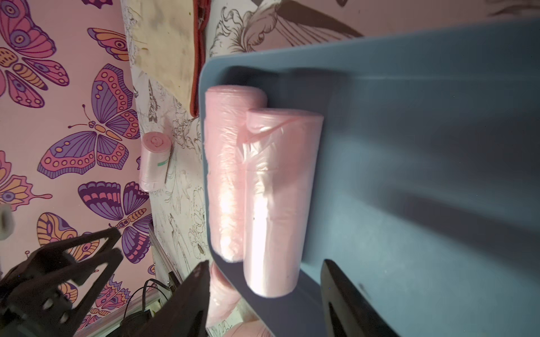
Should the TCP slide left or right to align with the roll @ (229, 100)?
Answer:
Left
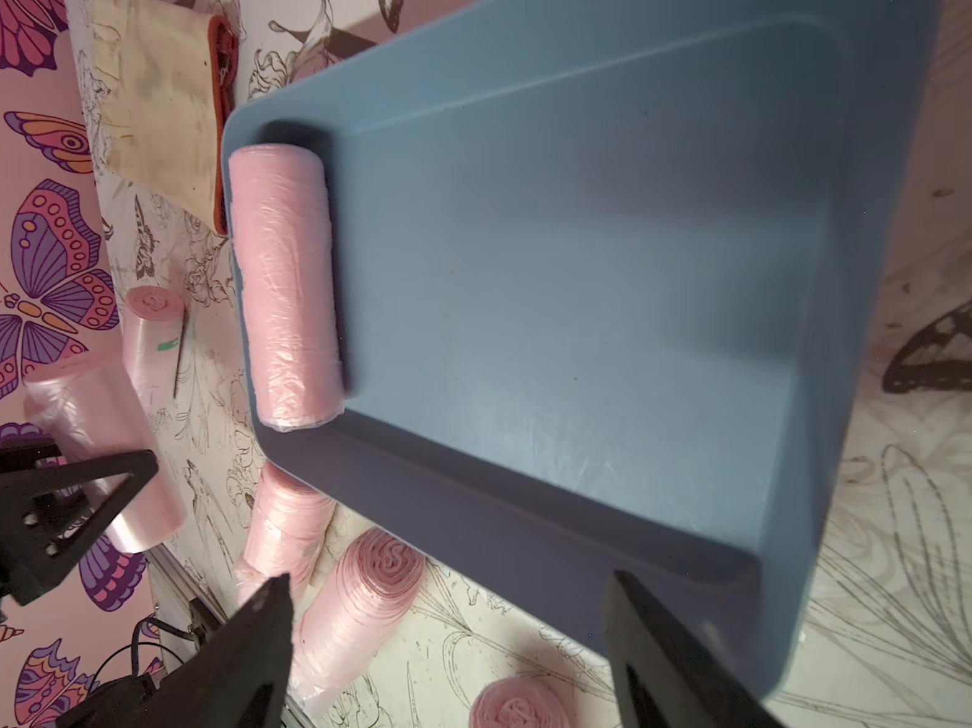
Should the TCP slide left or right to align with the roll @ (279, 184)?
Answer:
Left
